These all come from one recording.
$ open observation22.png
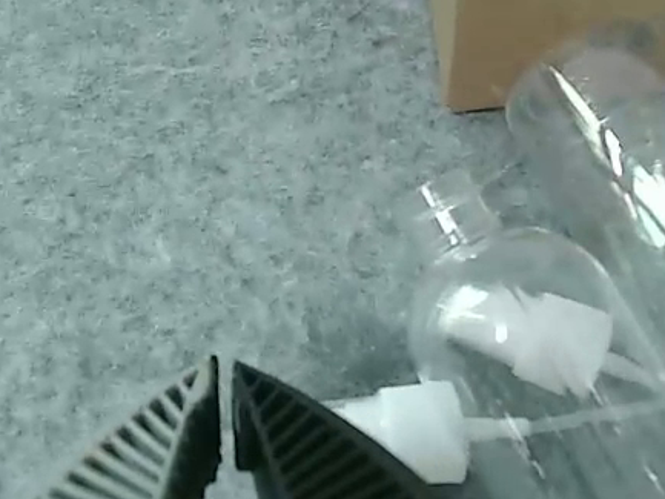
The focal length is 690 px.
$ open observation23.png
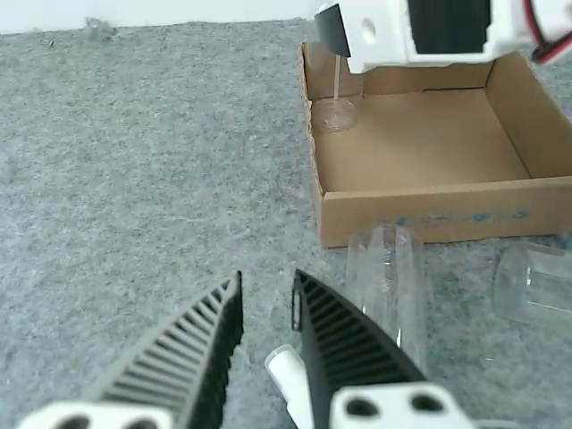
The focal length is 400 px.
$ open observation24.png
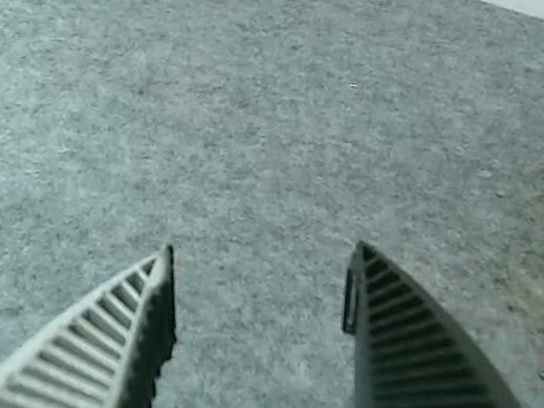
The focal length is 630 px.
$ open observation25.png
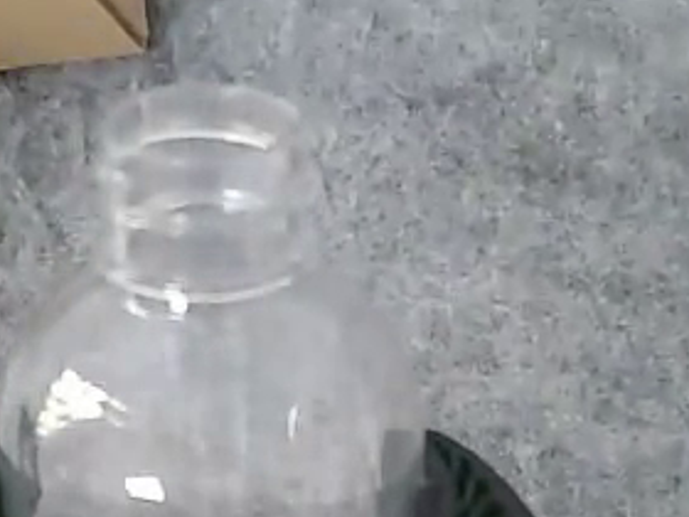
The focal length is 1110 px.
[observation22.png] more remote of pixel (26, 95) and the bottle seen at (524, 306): Pixel (26, 95).
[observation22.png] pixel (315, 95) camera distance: 21.9 centimeters.
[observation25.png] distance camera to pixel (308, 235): 24.6 centimeters.
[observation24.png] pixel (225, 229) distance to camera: 28.2 centimeters.
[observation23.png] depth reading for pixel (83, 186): 29.7 centimeters.
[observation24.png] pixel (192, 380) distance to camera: 23.4 centimeters.
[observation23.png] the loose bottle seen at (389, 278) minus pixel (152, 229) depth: -5.7 centimeters.
